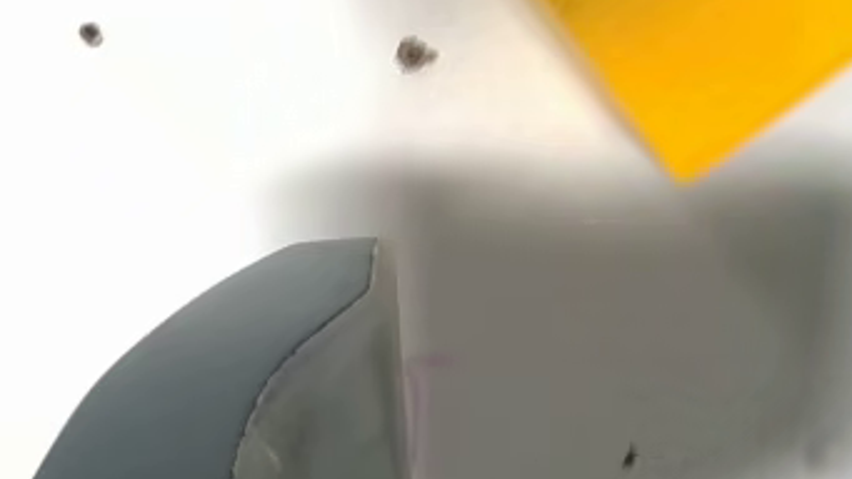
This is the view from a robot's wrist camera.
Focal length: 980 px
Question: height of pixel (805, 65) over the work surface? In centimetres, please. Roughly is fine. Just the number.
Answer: 4

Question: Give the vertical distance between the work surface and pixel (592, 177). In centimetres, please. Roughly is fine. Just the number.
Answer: 0

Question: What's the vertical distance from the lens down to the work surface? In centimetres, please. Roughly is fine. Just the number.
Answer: 18

